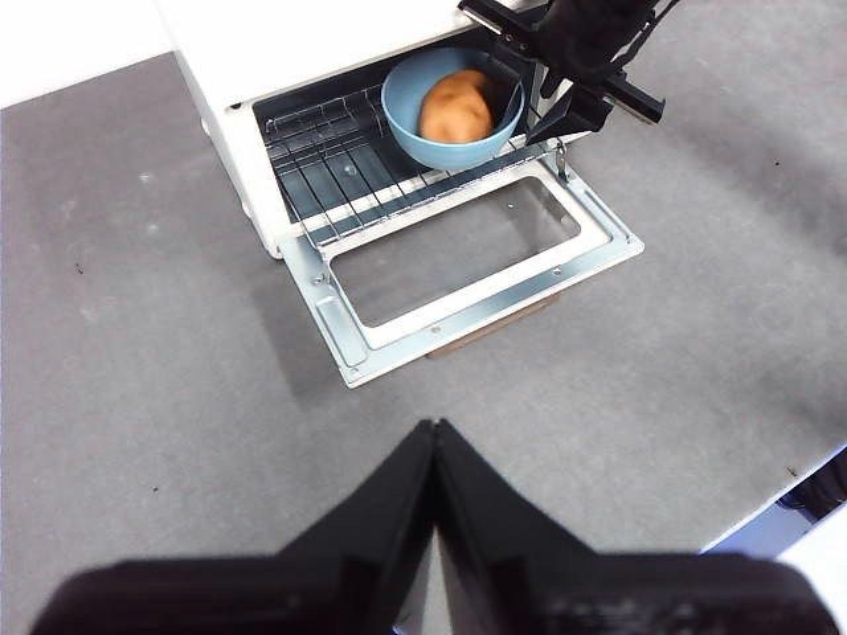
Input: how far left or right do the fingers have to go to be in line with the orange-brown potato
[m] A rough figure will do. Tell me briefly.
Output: Estimate: 0.02 meters right.
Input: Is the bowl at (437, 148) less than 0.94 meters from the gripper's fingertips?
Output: Yes
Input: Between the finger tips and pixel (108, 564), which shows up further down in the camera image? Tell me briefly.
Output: In the camera image, pixel (108, 564) appears further down.
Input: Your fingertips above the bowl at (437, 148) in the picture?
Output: No.
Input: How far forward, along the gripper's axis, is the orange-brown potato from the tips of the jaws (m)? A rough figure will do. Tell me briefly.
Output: It's 0.43 meters.
